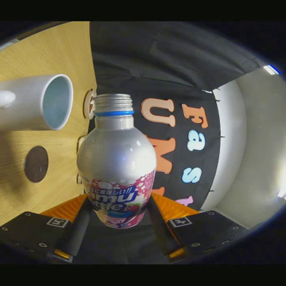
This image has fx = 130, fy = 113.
I need to know: is the white cup at x=25, y=103 over 4 centimeters from the camera? Write 1 for yes and 0 for no. 1
camera to the dark round coaster at x=36, y=164 longer than camera to the silver bottle at x=117, y=159? Write 1 for yes and 0 for no. 1
How far is point x=144, y=90 beyond point x=150, y=199 as seen from the camera? Roughly is fine. Close to 72 centimeters.
Depth of point x=120, y=110 from the viewer? Roughly is fine. Point x=120, y=110 sits about 9 centimeters away.
How far is point x=104, y=117 from me, looking through this camera? Roughly is fine. Depth: 9 centimeters.
How far does point x=87, y=82 lie from the point of view of this shot? Roughly is fine. Close to 53 centimeters.
Estimate the real-world distance between the white cup at x=25, y=103 and the silver bottle at x=117, y=159. Roughly is fine. That's roughly 11 centimeters.
how far away is point x=192, y=113 from the camera in this shot
Roughly is fine. Roughly 94 centimeters from the viewpoint.
